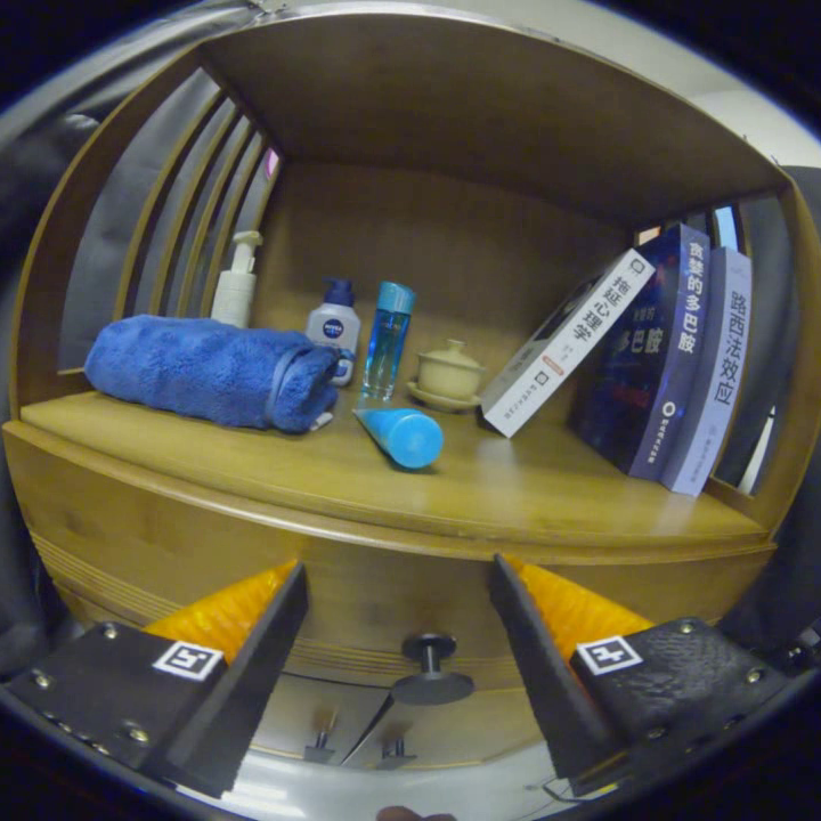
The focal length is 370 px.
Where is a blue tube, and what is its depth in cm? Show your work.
Location: (404, 437)
Endpoints: (380, 448), (426, 414)
Apparent size = √((426 − 380)² + (448 − 414)²) = 57 px
Real size ≈ 3.1 cm
Distance from the camera = focal length × real size ÷ apparent size = 370 × 3.1 ÷ 57 = 20.1 cm
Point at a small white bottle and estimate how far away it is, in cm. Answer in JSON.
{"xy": [334, 325], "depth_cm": 39.5}
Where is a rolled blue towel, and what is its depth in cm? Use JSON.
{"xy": [211, 371], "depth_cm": 19.7}
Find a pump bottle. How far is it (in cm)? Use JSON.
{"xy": [235, 285], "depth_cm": 35.8}
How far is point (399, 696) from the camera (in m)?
0.117
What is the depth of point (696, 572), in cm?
15.7
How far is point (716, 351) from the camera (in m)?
0.212
